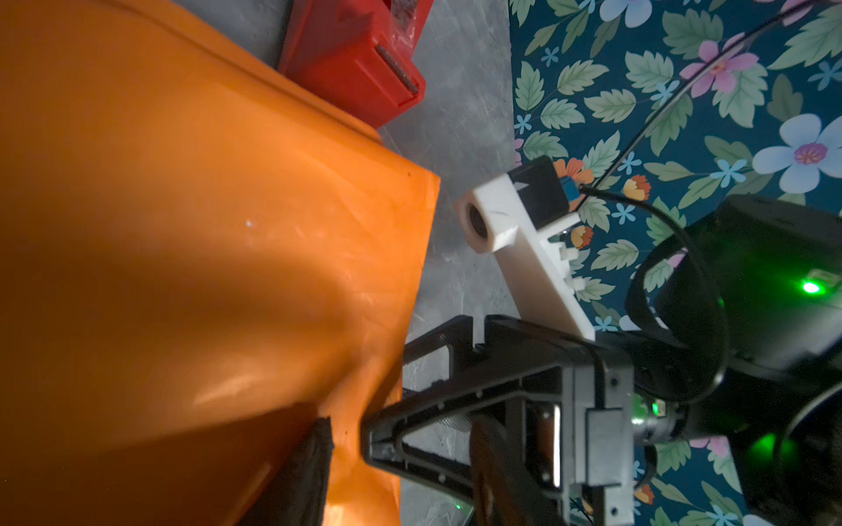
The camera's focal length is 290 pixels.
You're trying to reach the paper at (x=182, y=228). Move left or right?
left
Move the end effector until it points at the narrow red tape dispenser — how far in each direction, sideways and vertical? No need to be exact.
left: 2 cm, then up: 11 cm
In the gripper frame, how far must I translate up or down so I'm aligned with the paper? No need to be exact.
up: 6 cm
How far does the hand have to reach forward to get level with the narrow red tape dispenser? No need to be exact.
10 cm
